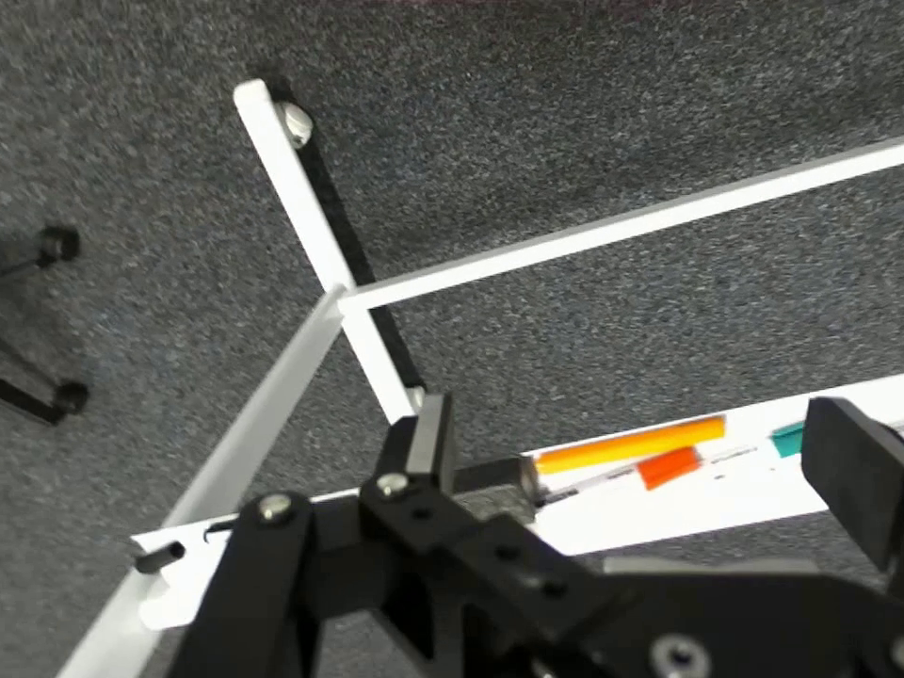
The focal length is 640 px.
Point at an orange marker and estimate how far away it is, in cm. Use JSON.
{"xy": [665, 439], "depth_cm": 46.5}
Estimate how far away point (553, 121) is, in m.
1.126
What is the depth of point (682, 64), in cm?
107.1
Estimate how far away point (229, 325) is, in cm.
136.7
